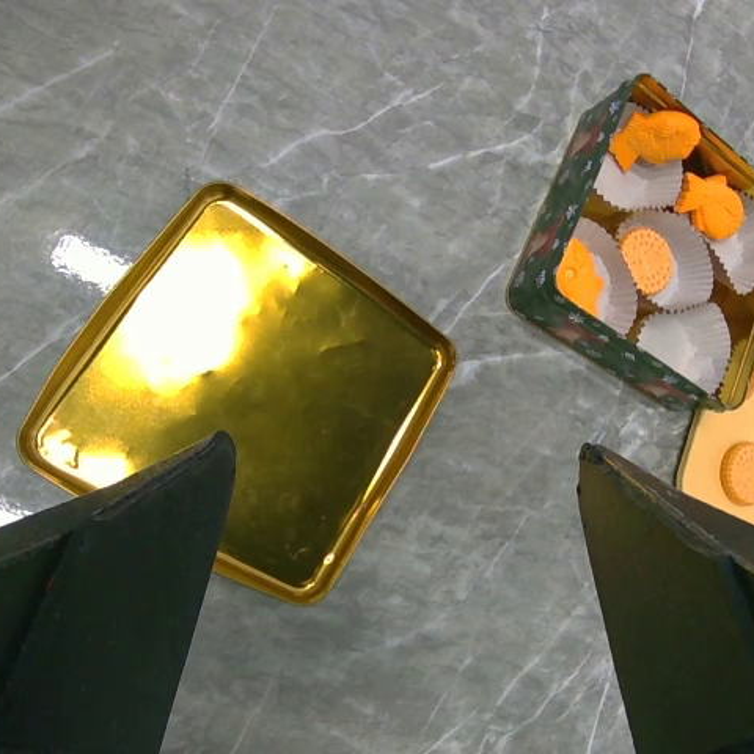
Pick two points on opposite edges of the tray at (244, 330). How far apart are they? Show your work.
Physical size ≈ 18.3 cm
Edge pixels: (99, 307), (393, 482)
Apparent size = sqrt((393 - 99)^2 + (482 - 307)^2) = 342 px
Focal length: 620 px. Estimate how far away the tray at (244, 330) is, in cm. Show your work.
Depth = focal length * physical size / apparent size = 620 * 18.3 / 342 = 33.2 cm
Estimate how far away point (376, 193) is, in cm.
37.4
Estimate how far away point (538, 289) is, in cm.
37.0
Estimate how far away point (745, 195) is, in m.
0.456
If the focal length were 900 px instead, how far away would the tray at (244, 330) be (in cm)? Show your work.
Depth = focal length * physical size / apparent size = 900 * 18.3 / 342 = 48.2 cm
